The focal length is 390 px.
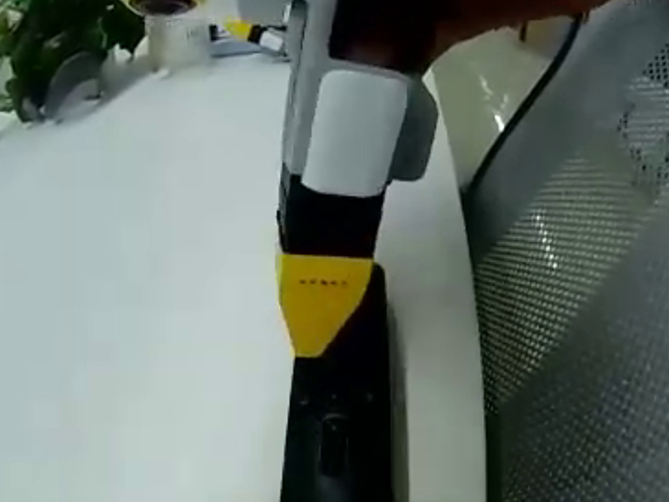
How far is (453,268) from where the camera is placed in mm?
194

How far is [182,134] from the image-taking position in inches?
12.87

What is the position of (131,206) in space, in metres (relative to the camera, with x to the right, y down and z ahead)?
(-0.144, -0.037, 0.249)

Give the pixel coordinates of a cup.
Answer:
(169, 24)

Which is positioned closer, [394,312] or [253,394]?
[253,394]

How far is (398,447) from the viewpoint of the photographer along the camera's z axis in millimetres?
128

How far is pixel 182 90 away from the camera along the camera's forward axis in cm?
43.1

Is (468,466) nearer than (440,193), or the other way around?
(468,466)

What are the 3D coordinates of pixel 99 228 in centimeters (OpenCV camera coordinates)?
(-16.1, -2.2, 23.3)

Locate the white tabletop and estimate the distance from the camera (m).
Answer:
(44, 358), 0.157 m

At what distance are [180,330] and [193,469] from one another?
0.223 ft

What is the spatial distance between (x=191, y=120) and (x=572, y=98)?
1.070 ft

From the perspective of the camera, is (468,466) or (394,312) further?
(394,312)

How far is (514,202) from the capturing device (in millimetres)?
194

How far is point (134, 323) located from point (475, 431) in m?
0.165

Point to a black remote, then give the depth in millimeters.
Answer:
(332, 449), 103 millimeters

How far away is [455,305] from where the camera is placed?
17.6 cm

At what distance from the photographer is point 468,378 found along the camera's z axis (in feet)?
0.485

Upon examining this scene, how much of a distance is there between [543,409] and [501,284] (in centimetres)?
7.1

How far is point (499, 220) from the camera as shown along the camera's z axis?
202 mm
